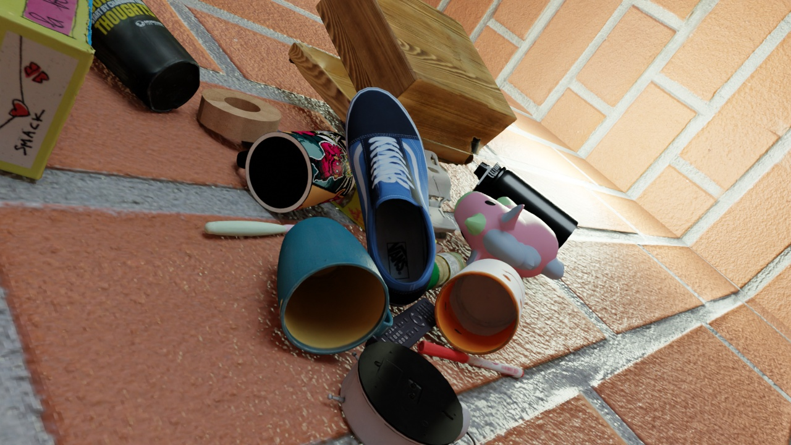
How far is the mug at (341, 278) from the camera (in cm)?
47.8
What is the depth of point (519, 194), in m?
0.97
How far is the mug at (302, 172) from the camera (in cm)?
62.1
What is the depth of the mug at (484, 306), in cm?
59.3
